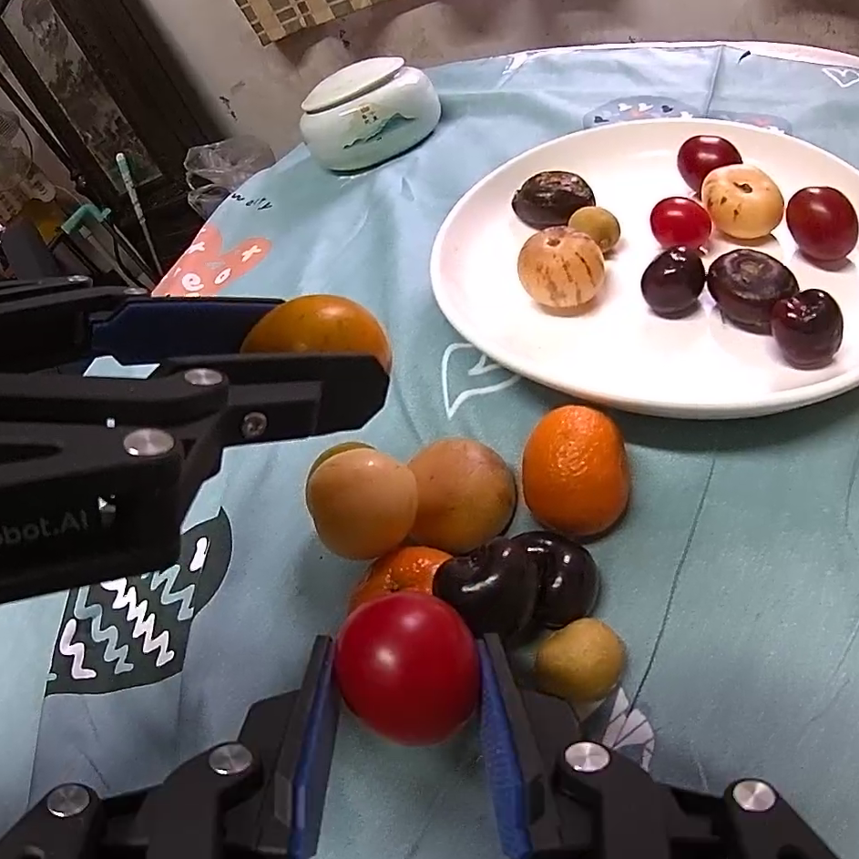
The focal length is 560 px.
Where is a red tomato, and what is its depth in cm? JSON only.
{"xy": [405, 662], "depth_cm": 10.1}
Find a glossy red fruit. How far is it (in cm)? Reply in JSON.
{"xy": [820, 214], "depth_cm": 18.2}
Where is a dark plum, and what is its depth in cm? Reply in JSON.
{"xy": [673, 280], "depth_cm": 20.7}
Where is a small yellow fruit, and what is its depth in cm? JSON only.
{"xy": [577, 662], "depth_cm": 15.9}
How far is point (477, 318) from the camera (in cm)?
25.2
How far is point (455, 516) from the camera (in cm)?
19.9
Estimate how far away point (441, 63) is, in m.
0.921
